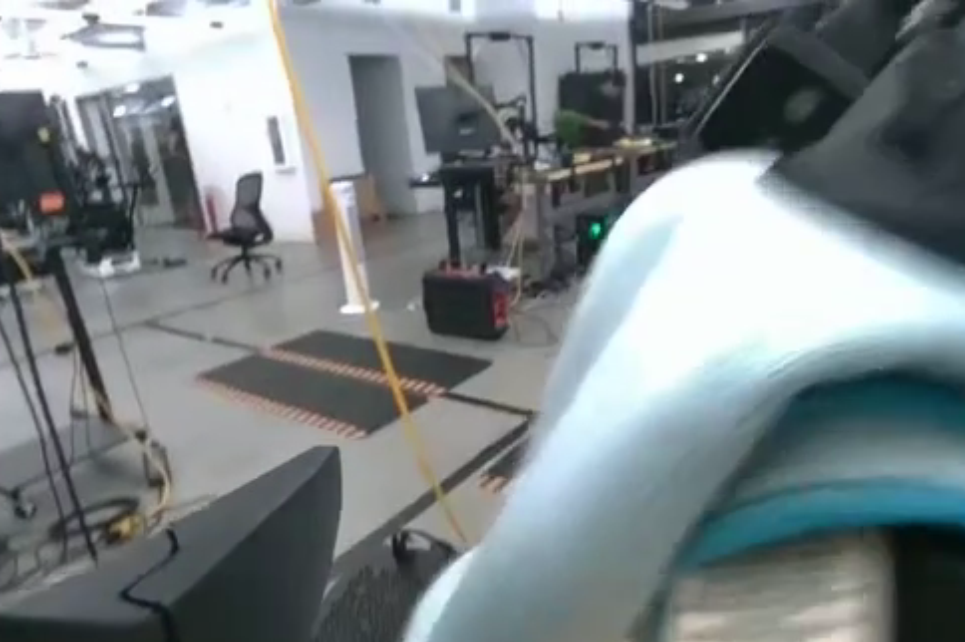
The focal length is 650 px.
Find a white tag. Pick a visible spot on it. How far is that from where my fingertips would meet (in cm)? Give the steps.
Where the fingertips would meet: pixel (545, 477), depth ≈ 11.0 cm
White tag: pixel (780, 597), depth ≈ 7.7 cm
Ahead = object depth - fingertip depth = 7.7 - 11.0 = -3.3 cm
Right of the fingertips ≈ 2.5 cm
Down from the fingertips ≈ 0.9 cm
Total distance = √(ahead² + right² + down²) = √((-3.3)² + 2.5² + 0.9²) = 4.2 cm
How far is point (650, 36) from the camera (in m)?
4.697
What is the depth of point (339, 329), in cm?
415.1
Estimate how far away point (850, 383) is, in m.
0.075
